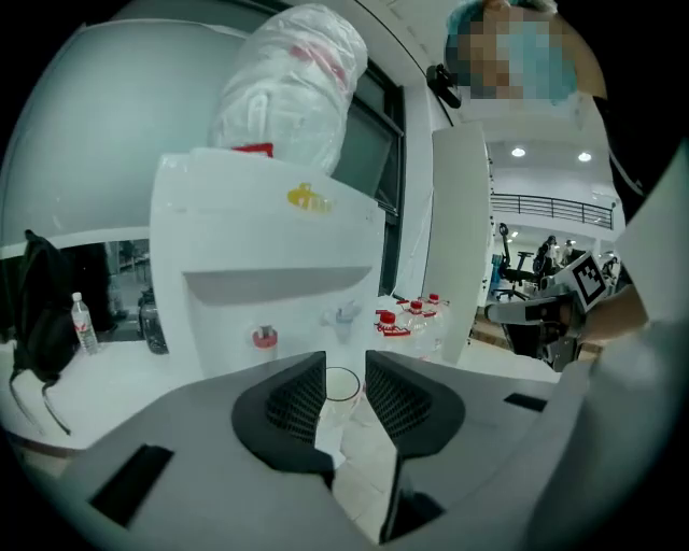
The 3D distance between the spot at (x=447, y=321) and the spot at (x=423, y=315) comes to 38.8 cm.
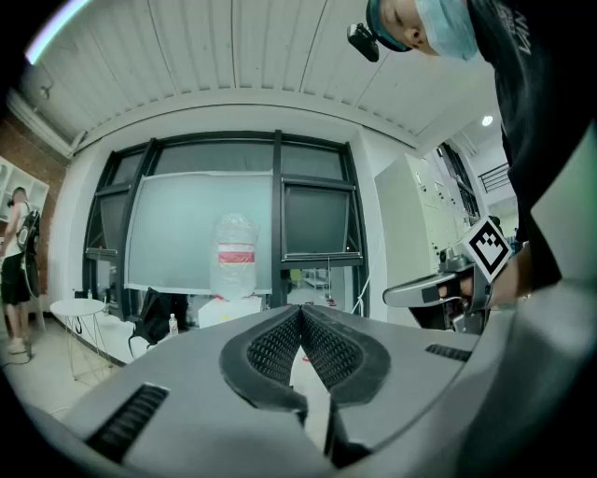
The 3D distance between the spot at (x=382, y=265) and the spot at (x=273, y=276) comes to 103.4 cm.
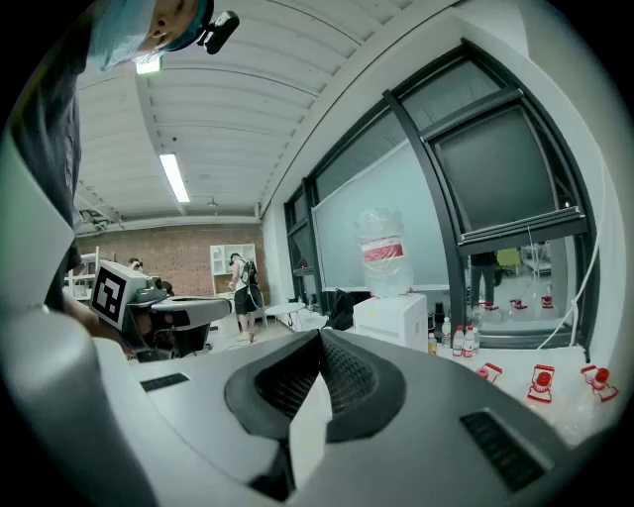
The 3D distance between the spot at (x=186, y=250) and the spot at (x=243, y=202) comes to 163.9 cm.
